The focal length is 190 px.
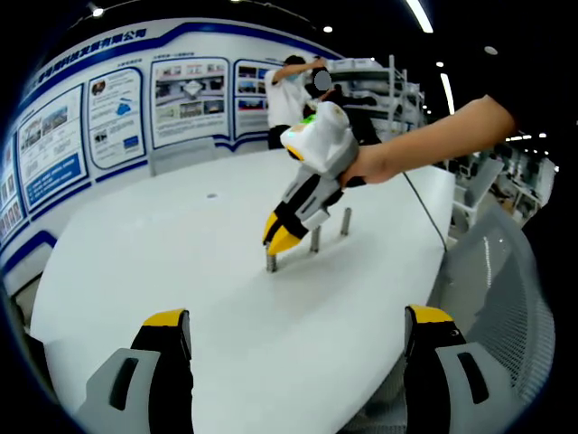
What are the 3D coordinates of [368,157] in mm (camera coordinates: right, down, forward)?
(90, -78, 212)

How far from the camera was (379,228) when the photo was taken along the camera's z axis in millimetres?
411

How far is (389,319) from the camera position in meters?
0.209

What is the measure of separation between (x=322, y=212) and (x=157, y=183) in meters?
0.842

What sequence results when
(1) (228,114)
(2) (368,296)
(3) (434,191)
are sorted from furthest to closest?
(1) (228,114), (3) (434,191), (2) (368,296)

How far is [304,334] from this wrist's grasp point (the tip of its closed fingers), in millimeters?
114

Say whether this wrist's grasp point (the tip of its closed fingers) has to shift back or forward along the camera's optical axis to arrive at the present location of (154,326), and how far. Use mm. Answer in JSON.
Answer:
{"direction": "back", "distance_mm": 50}

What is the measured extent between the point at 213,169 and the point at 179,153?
0.310 m

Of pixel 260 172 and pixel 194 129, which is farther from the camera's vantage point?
pixel 194 129

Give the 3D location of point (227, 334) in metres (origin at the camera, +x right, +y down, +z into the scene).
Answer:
(-0.081, 0.137, 0.193)

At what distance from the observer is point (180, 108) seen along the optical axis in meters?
1.566

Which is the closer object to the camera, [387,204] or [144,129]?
[387,204]

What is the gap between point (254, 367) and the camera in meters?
0.160

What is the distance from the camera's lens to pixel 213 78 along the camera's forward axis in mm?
1628

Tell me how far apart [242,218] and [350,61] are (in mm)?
2857

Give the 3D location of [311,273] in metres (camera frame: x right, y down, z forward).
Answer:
(0.027, 0.081, 0.292)

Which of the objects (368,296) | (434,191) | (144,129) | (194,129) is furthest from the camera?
(194,129)

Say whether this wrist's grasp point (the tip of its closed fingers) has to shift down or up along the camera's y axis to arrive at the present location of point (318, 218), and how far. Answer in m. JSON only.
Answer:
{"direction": "up", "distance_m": 0.062}

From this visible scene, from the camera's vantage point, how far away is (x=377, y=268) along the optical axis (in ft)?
0.974

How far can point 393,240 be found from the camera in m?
0.370

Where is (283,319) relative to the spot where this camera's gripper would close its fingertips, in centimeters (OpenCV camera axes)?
(-1.7, 6.5, 10.3)

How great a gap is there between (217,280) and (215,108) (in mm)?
2278

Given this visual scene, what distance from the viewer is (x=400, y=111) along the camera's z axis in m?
2.110

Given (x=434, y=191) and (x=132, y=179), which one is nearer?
(x=434, y=191)

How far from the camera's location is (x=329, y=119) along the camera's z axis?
17.1cm

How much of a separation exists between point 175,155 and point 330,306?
110.5cm
